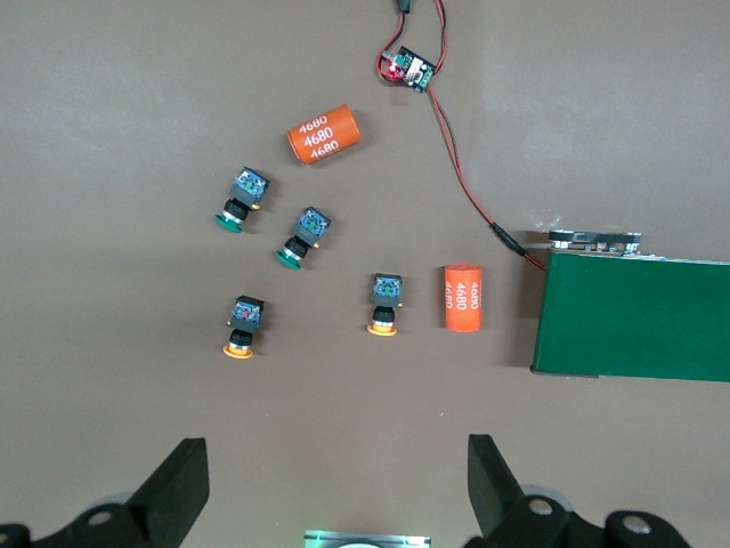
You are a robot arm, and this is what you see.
Query: What's the depth to the spot at (250, 459)?
A: 65.2 cm B: 39.4 cm
Result: A
Query: What's the depth to the spot at (583, 58)?
A: 34.3 cm B: 53.2 cm C: 82.3 cm
Result: B
Query: What's the depth to the spot at (262, 136)?
A: 224.8 cm B: 55.7 cm C: 27.8 cm D: 111.9 cm
Result: B
Query: What's the depth to the spot at (343, 330)?
A: 566.9 cm B: 269.8 cm C: 61.1 cm D: 128.4 cm
Result: C
Query: What's the depth to the spot at (544, 259)?
A: 30.3 cm B: 218.2 cm C: 58.5 cm D: 113.0 cm
Result: C
Query: What's the depth to the spot at (353, 194)?
A: 32.9 cm B: 57.3 cm
Result: B
Query: Give me the range from the camera to the spot at (230, 268).
A: 59.4 cm B: 91.3 cm
Result: A
